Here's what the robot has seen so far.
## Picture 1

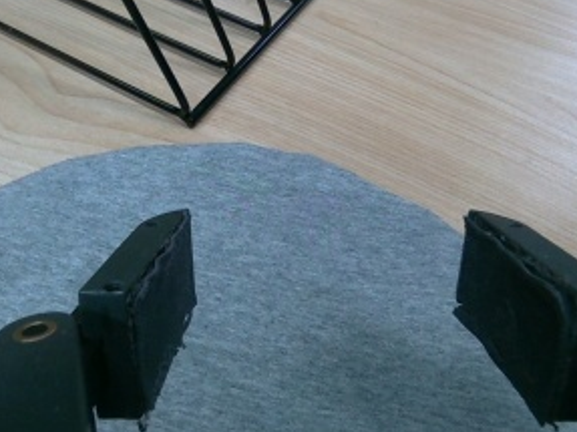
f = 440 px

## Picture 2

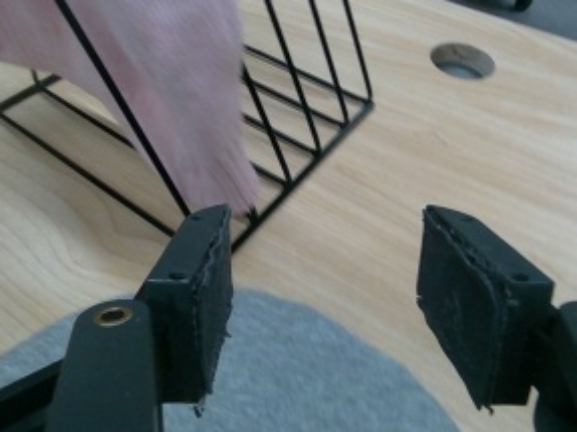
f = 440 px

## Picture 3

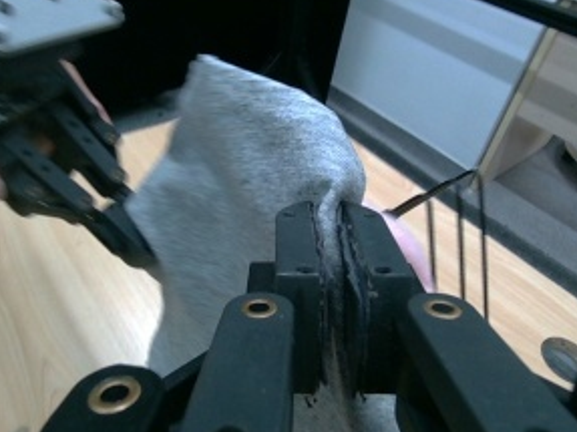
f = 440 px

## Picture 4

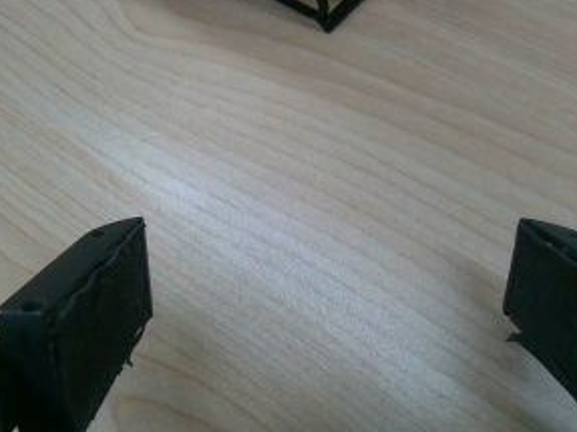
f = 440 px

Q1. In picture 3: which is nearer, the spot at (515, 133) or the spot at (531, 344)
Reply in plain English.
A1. The spot at (531, 344), it seems.

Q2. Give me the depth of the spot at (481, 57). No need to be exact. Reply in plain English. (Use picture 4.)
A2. It's about 5 inches away.

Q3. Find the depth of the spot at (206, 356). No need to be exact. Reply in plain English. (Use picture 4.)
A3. 4 inches or so.

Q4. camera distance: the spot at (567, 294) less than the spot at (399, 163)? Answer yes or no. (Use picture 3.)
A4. yes

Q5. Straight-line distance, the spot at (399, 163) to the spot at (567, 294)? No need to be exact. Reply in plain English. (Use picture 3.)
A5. I'd say 49 inches.

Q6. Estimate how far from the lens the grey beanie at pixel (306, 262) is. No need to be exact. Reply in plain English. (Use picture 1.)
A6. The depth is 6 inches.

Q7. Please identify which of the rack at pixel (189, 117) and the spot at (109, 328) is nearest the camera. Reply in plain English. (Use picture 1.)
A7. The nearer one is the spot at (109, 328).

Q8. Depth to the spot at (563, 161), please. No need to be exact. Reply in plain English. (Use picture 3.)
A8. About 71 inches.

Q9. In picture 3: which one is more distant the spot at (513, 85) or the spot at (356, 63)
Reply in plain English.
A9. The spot at (356, 63) is deeper.

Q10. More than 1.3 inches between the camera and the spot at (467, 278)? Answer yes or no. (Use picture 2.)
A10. yes

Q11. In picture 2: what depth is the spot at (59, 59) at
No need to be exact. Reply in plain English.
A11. 8 inches from the camera.

